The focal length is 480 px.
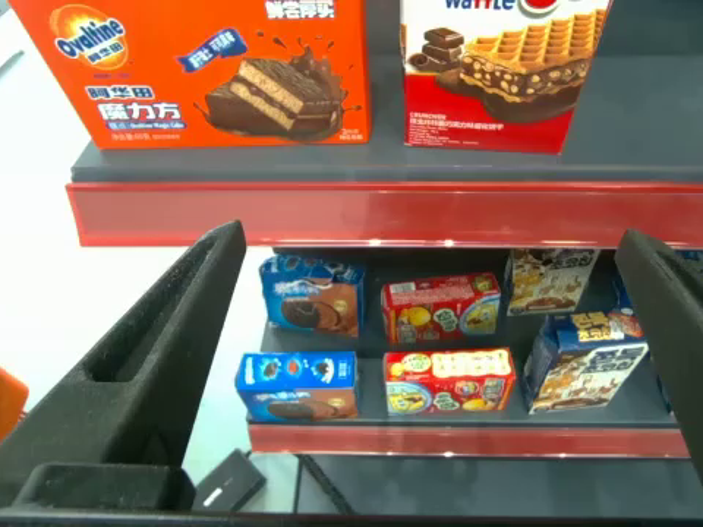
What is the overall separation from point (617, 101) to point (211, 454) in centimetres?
95.8

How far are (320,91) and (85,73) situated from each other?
0.13 meters

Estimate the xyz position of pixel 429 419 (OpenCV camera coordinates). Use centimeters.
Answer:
(9.3, 18.4, 56.0)

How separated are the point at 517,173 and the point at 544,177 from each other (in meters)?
0.02

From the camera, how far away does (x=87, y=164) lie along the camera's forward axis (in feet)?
1.00

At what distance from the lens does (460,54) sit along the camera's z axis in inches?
9.50

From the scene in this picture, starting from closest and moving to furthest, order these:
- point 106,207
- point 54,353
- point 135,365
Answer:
point 135,365 → point 106,207 → point 54,353

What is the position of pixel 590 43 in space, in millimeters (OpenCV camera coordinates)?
(117, -107, 225)

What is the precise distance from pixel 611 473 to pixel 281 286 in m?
0.66

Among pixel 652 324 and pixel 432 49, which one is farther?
pixel 432 49

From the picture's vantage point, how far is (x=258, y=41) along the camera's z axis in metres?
0.25

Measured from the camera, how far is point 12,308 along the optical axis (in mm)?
1272

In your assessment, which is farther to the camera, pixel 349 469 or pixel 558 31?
pixel 349 469

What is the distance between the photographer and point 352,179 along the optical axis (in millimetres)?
284

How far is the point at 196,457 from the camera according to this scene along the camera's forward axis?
1001 millimetres

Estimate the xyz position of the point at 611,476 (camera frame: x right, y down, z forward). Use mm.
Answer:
(446, 366, 783)

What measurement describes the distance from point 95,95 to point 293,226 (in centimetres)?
13.1

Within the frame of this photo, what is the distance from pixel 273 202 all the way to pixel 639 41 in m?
0.32

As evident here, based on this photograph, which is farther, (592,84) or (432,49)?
(592,84)

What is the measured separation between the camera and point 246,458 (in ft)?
3.12

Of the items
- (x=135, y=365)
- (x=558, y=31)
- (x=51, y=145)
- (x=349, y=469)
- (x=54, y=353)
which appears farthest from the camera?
(x=51, y=145)

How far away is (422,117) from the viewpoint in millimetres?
273

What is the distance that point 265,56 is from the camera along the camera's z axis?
0.834 ft
